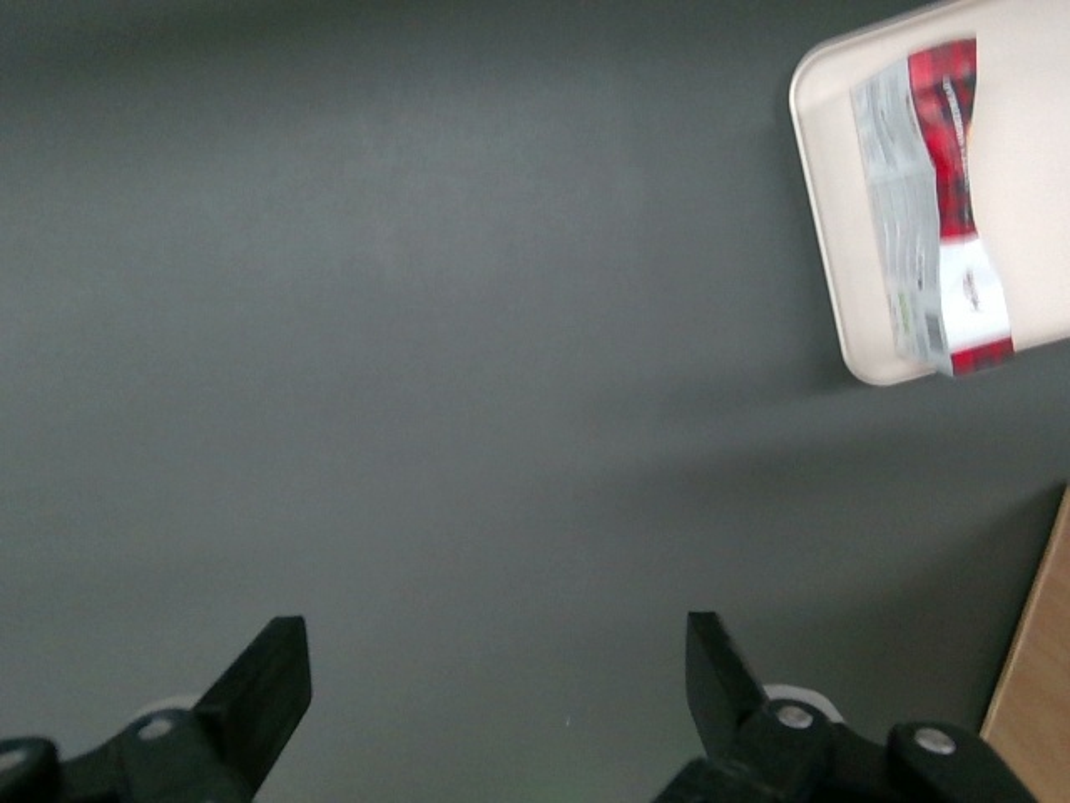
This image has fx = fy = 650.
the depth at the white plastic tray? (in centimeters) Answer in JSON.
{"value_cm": 49.2}

